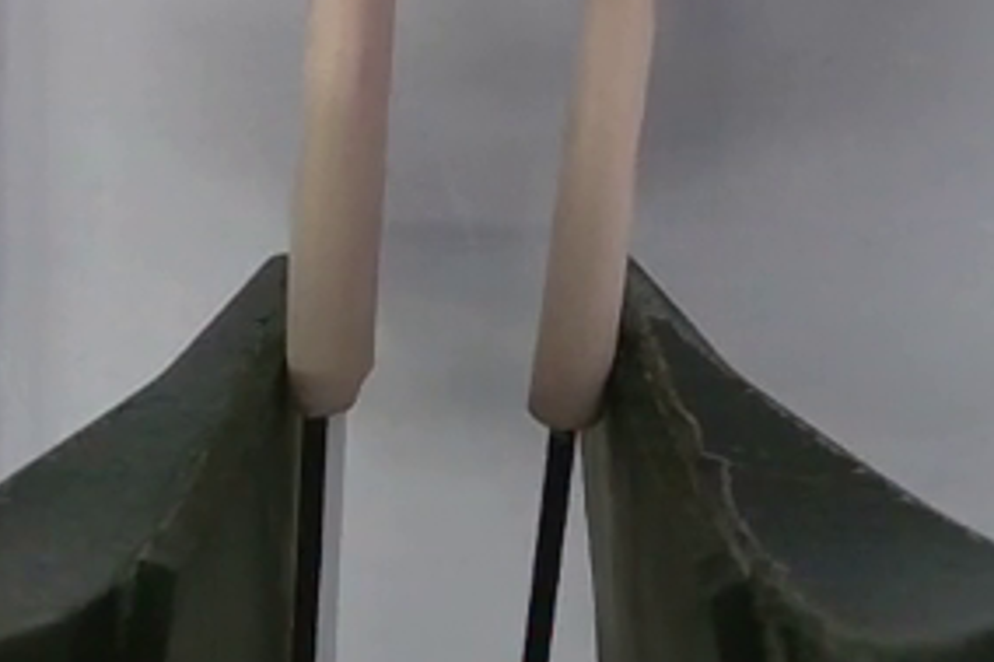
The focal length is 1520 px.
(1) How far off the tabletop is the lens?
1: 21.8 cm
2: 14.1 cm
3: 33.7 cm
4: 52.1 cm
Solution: 2
